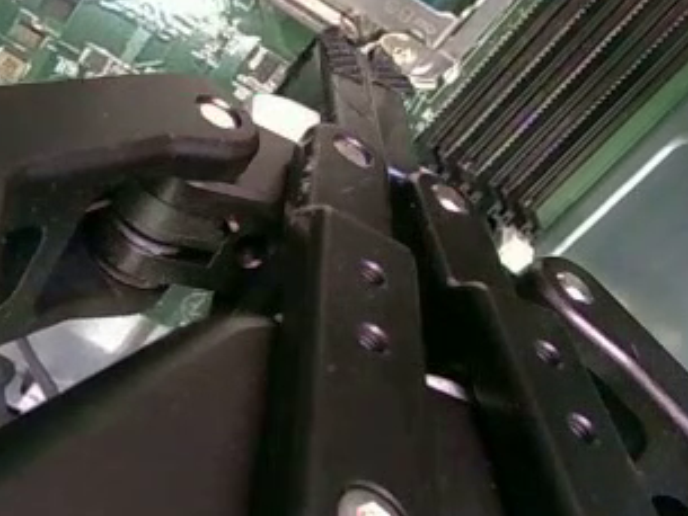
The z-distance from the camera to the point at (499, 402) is 9.2 centimeters.
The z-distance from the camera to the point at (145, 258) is 10.7 centimeters.
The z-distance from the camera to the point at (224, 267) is 11.3 centimeters.
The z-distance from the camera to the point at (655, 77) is 21.5 centimeters.
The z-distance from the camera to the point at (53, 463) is 6.4 centimeters.
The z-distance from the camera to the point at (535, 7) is 20.1 centimeters.
